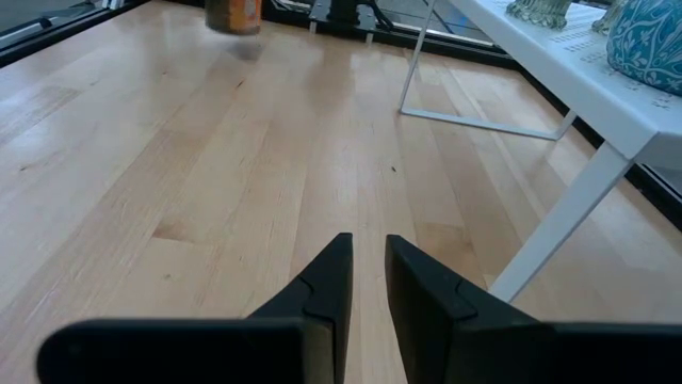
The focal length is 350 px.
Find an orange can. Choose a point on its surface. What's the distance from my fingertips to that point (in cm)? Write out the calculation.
Where the fingertips would meet: pixel (373, 250), depth ≈ 10.9 cm
Orange can: pixel (226, 22), depth ≈ 47.2 cm
Ahead = object depth - fingertip depth = 47.2 - 10.9 = 36.3 cm
Right of the fingertips ≈ -16.6 cm
Down from the fingertips ≈ -24.9 cm
Total distance = √(ahead² + right² + down²) = √(36.3² + (-16.6)² + (-24.9)²) = 47.0 cm
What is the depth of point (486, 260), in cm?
27.0
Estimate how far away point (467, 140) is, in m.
0.419
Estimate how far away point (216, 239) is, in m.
0.238
